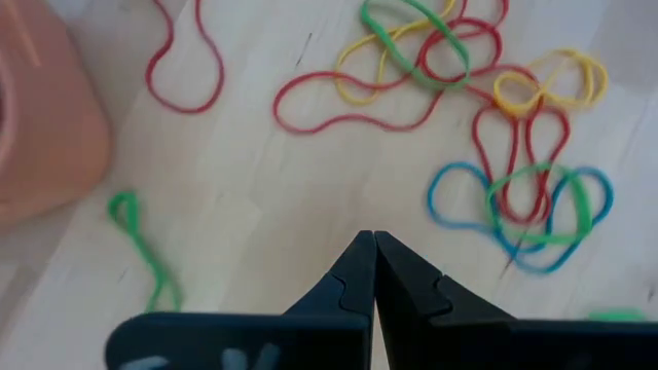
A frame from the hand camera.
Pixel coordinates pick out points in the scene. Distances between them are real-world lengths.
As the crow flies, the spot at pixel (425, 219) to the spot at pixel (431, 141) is 4.6 centimeters.
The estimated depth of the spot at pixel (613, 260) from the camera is 20.0 centimeters.
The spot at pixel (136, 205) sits 18.4 centimeters from the camera.
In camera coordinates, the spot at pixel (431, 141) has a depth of 19.8 centimeters.
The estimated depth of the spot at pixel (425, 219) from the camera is 19.4 centimeters.
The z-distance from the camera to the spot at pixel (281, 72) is 19.5 centimeters.
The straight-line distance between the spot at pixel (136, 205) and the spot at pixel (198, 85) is 7.6 centimeters.
